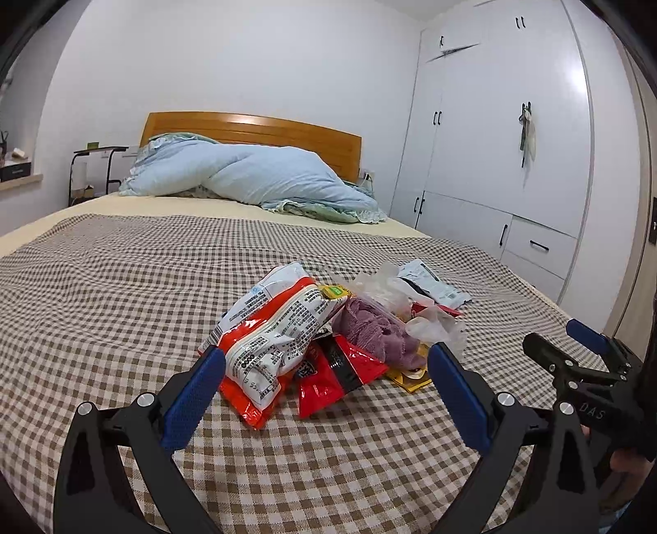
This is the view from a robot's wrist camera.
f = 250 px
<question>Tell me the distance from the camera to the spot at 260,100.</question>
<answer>156.9 centimetres</answer>
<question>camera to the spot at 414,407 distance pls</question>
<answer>19.0 centimetres</answer>
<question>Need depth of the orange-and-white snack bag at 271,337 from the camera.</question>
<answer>17.2 centimetres</answer>
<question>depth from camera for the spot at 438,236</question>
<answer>164.3 centimetres</answer>
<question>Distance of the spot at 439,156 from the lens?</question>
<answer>160.4 centimetres</answer>
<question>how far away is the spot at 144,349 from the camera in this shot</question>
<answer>17.7 centimetres</answer>
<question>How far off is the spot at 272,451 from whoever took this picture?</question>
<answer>12.8 centimetres</answer>
